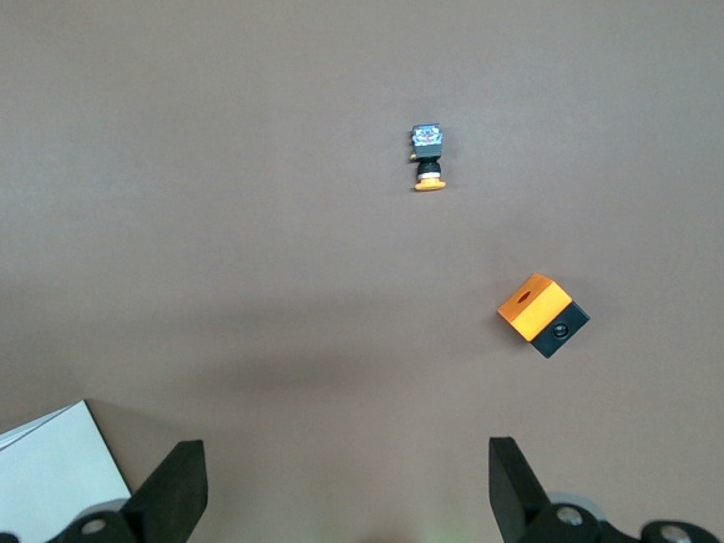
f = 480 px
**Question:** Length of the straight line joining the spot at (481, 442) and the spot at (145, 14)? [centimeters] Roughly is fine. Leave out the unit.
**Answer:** 72

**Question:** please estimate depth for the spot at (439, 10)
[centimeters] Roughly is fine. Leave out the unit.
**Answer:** 59

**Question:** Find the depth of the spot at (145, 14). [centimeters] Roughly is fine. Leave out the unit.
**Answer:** 61

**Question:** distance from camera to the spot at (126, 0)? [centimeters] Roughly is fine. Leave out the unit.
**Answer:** 61

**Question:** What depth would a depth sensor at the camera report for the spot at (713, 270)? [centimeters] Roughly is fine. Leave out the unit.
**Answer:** 62

